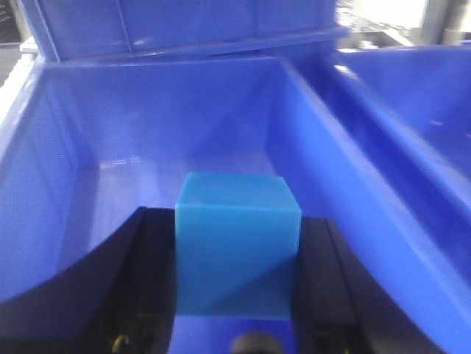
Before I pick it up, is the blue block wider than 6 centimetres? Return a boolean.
False
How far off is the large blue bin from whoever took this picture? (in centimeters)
56.0 centimetres.
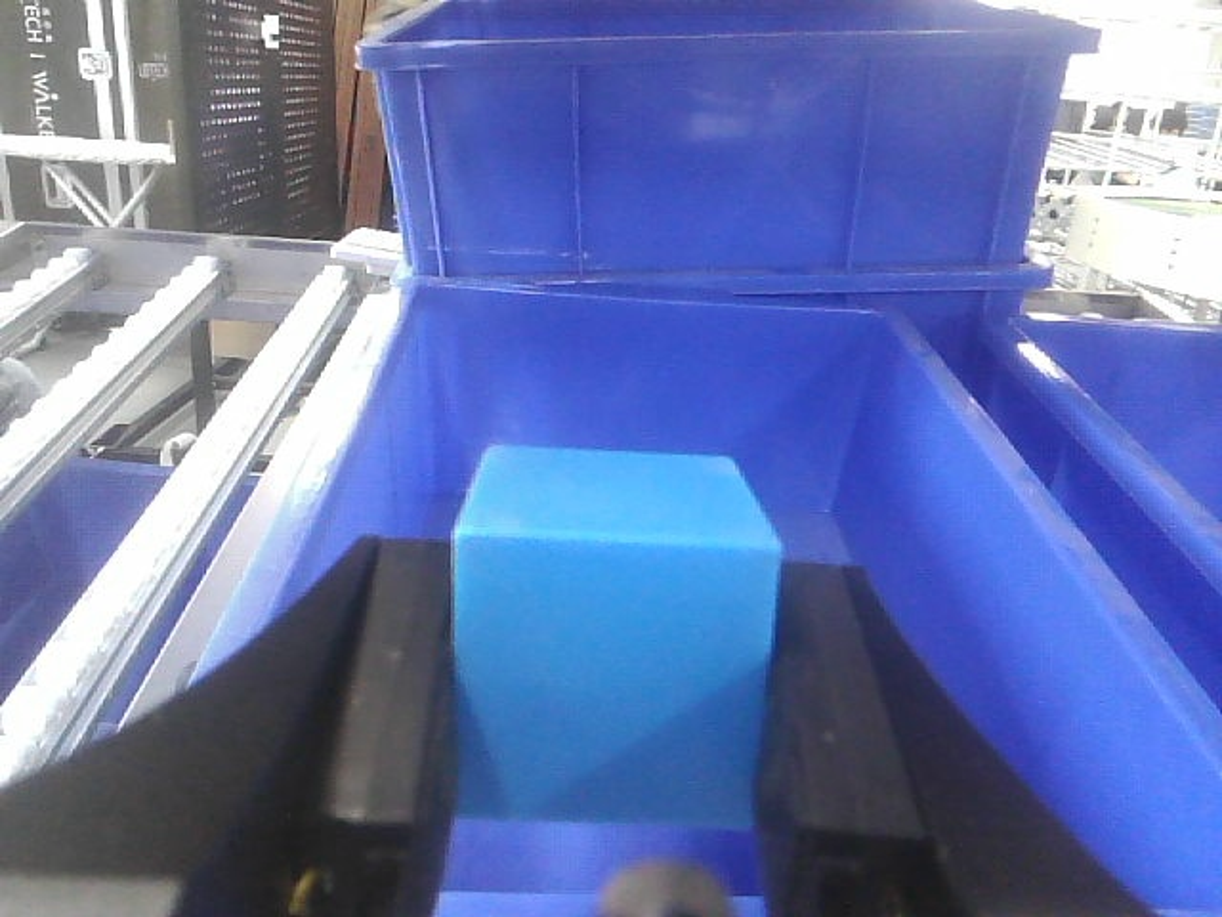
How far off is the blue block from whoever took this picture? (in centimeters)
10.2 centimetres.
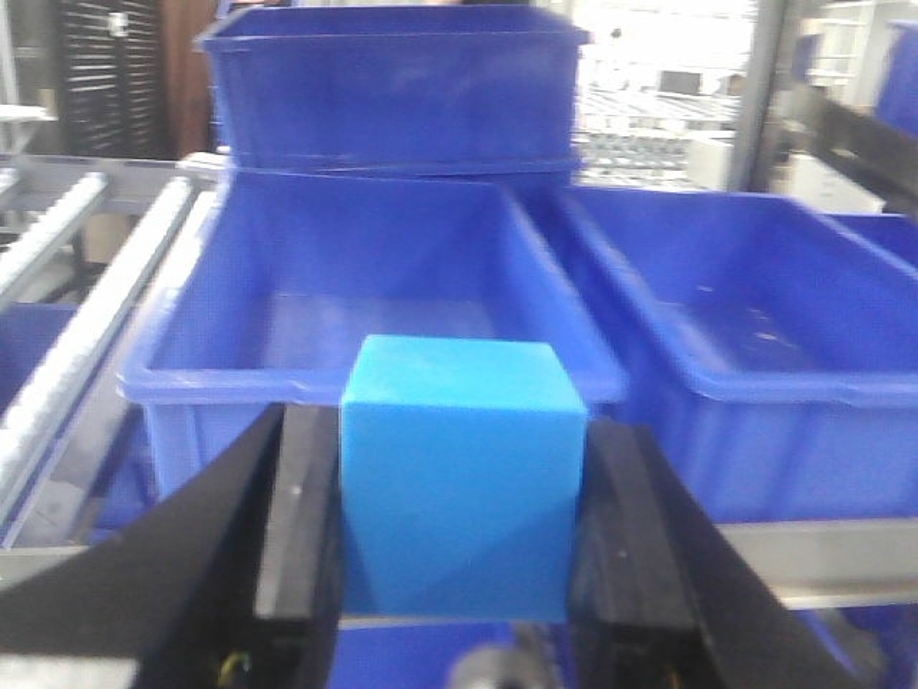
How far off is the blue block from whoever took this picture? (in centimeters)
10.1 centimetres.
